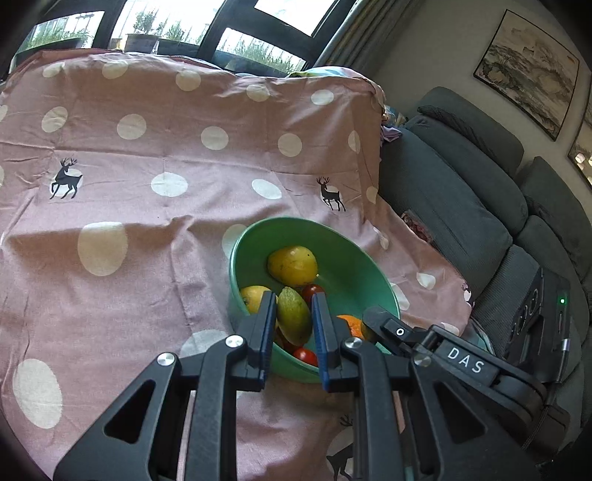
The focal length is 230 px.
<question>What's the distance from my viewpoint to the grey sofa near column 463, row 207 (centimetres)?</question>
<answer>The grey sofa near column 463, row 207 sits about 61.0 cm away.</answer>
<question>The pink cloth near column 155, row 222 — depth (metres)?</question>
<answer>Looks like 0.234 m.</answer>
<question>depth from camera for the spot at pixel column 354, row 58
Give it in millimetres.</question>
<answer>Roughly 928 mm.</answer>
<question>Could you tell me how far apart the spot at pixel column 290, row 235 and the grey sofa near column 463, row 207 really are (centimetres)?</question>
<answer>I'd say 66.0 cm.</answer>
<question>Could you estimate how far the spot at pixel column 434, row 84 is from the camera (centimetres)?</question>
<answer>It's about 85.8 cm away.</answer>
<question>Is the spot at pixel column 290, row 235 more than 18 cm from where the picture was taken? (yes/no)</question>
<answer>Yes.</answer>
